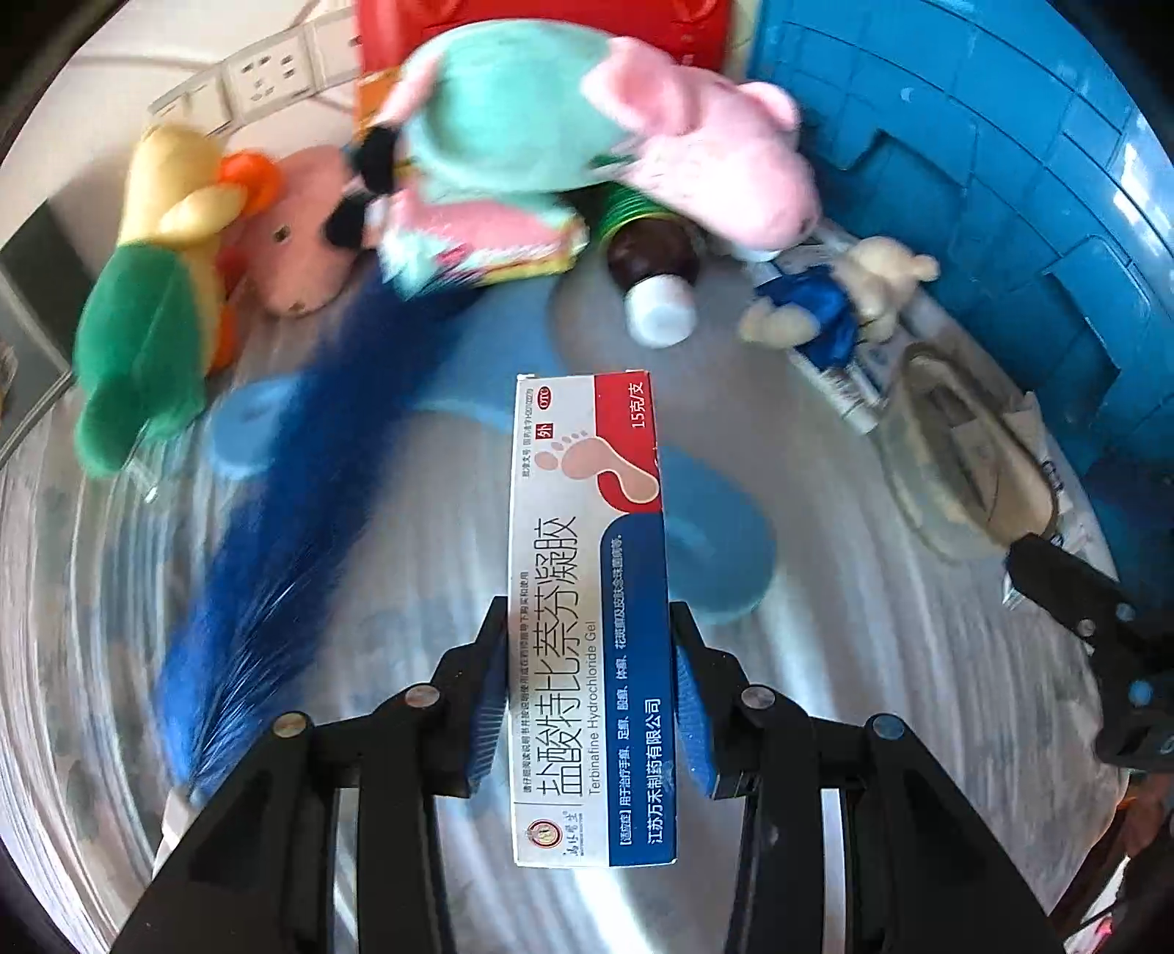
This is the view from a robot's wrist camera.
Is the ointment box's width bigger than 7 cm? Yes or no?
No.
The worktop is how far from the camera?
Estimated at 14 cm.
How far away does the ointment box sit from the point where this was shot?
It's about 10 cm away.
